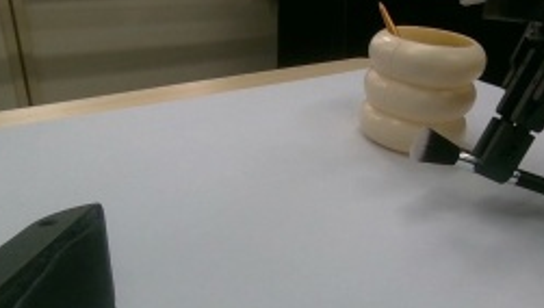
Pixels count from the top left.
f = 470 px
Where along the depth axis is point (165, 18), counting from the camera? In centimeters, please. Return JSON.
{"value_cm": 167.5}
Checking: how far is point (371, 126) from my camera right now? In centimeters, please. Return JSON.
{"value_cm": 43.7}
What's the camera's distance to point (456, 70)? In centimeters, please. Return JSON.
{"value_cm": 38.5}
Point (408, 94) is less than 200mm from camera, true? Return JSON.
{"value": false}
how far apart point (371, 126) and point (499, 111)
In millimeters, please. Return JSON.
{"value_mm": 131}
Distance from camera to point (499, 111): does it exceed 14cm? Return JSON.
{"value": true}
